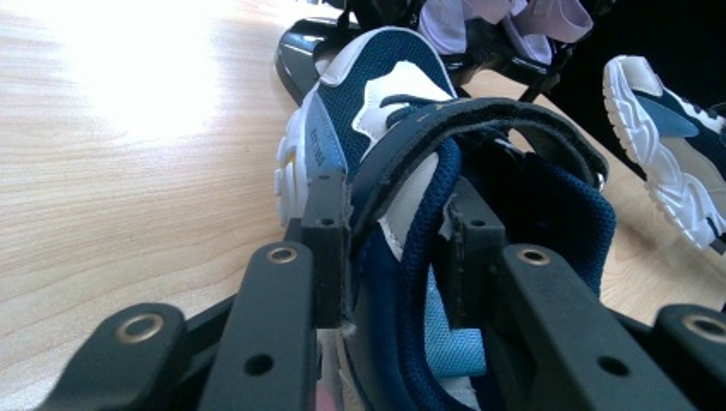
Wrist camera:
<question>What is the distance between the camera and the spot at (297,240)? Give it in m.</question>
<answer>Close to 0.088 m.</answer>
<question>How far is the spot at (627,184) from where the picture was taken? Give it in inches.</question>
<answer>Estimated at 22.3 in.</answer>
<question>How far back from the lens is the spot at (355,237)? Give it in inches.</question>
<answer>Its depth is about 3.8 in.</answer>
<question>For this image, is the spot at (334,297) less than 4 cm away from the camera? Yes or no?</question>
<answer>No.</answer>
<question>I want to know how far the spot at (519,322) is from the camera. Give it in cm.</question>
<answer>The spot at (519,322) sits about 6.5 cm away.</answer>
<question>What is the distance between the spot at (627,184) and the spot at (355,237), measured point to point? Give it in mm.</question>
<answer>The distance is about 623 mm.</answer>
